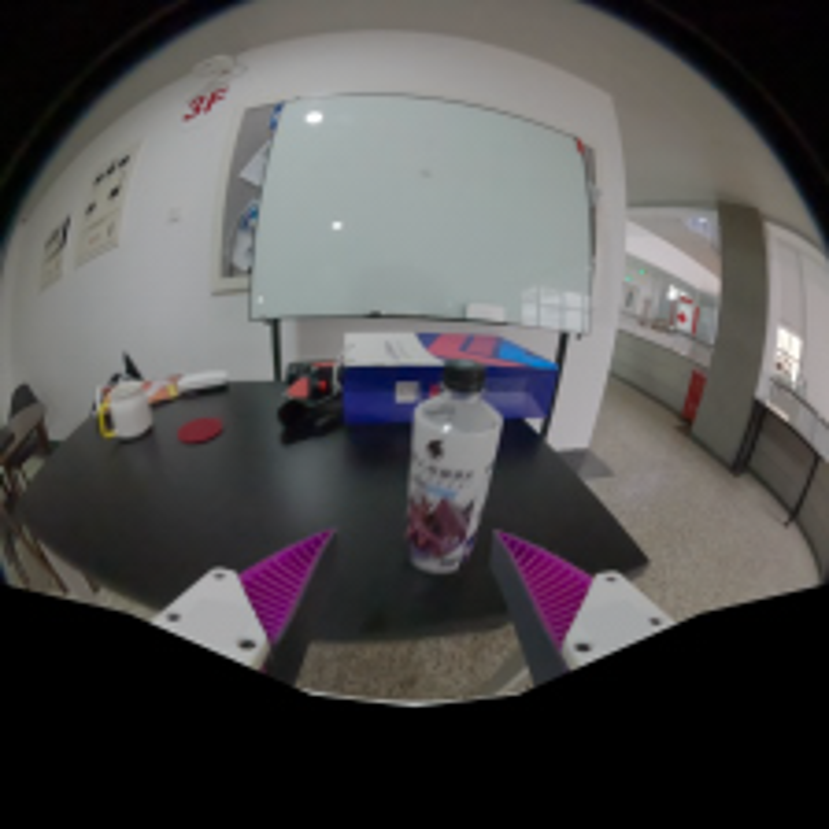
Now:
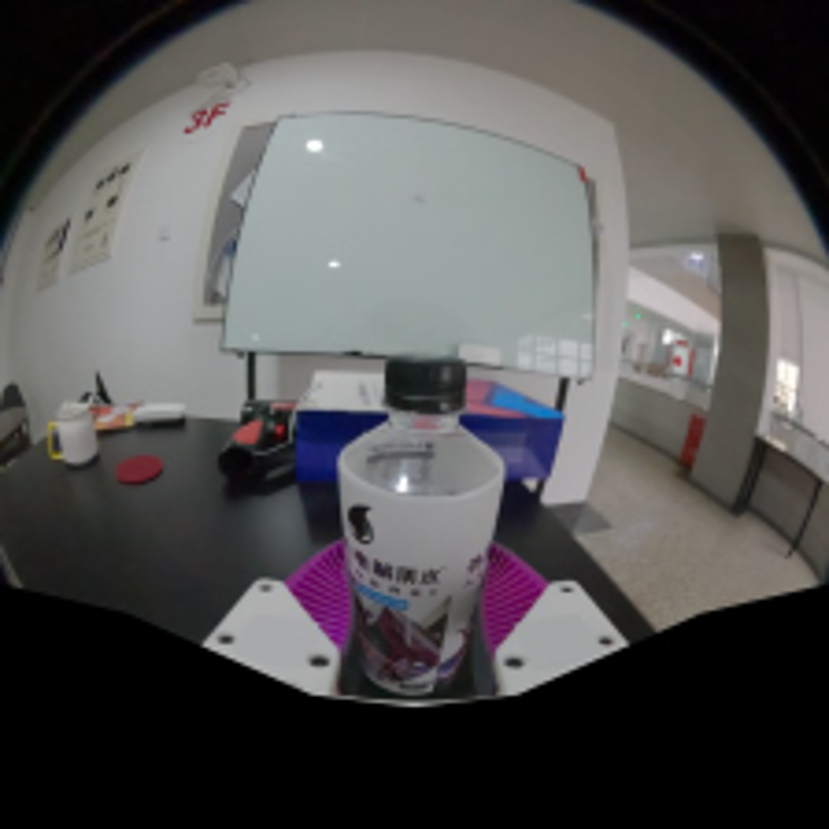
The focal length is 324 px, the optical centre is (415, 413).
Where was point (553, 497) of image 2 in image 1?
[558, 443]
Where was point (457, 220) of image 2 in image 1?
[461, 191]
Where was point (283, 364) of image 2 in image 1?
[301, 327]
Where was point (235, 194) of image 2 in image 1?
[243, 172]
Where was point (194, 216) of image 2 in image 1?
[203, 196]
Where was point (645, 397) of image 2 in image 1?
[648, 352]
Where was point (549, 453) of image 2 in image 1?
[549, 399]
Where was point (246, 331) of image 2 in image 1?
[271, 300]
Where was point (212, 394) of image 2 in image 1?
[234, 359]
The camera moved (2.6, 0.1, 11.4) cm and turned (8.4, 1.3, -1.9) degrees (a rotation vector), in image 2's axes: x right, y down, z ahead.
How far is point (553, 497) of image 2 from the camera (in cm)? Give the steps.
Match in image 1: (558, 443)
Lens distortion: too large to triangulate
Depth ≈ 170.5 cm
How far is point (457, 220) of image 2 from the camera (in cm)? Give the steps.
Match in image 1: (461, 191)
Lens distortion: too large to triangulate
Depth ≈ 86.7 cm
